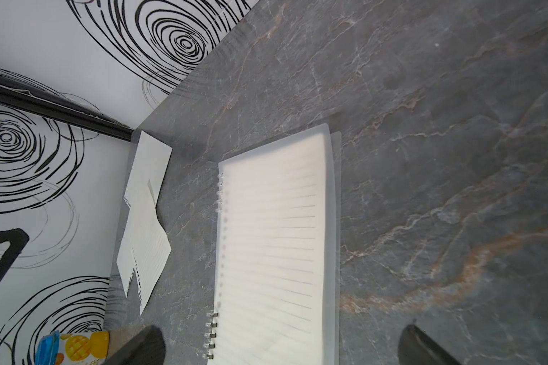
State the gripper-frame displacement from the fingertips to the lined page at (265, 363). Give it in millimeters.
left 15mm / down 123mm / forward 65mm

